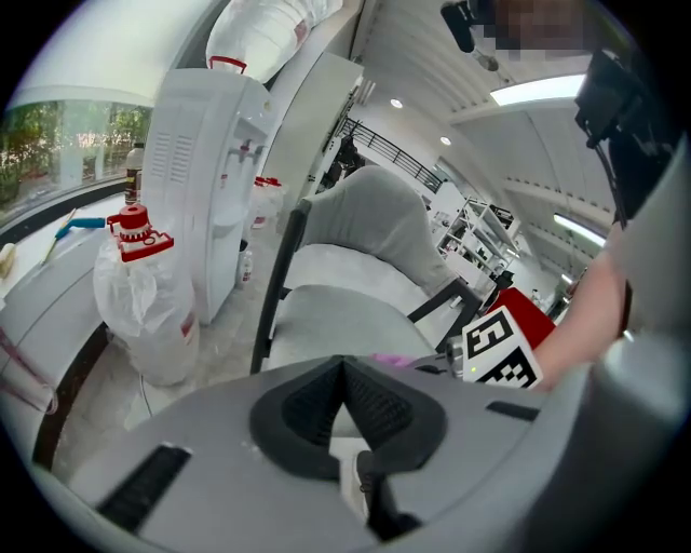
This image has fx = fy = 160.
Q: What is the range offset of the spot at (351, 142) behind the spot at (258, 382)?
A) 125.1 centimeters
B) 481.1 centimeters
C) 63.8 centimeters
D) 245.3 centimeters
A: D
Q: Compute the depth of the spot at (323, 180) in camera coordinates.
A) 283.4 centimeters
B) 143.4 centimeters
A: A
Q: I'd like the distance from the camera to the spot at (339, 295).
A) 78.5 centimeters
B) 43.8 centimeters
C) 24.5 centimeters
D) 13.7 centimeters
A: B
Q: Need depth of the spot at (241, 194) from the camera.
A) 32.6 centimeters
B) 52.6 centimeters
C) 84.9 centimeters
A: B
Q: What's the distance from my viewpoint to the spot at (231, 257)?
A) 36.8 centimeters
B) 12.5 centimeters
C) 63.2 centimeters
D) 21.4 centimeters
A: C
Q: Tell me how far into the scene the spot at (400, 194) sits, measured from the camera.
A) 15.4 centimeters
B) 47.5 centimeters
C) 27.0 centimeters
A: B
Q: What is the direct line distance between the spot at (323, 180) and the spot at (339, 295)?
A) 573.4 centimeters
B) 307.7 centimeters
A: B
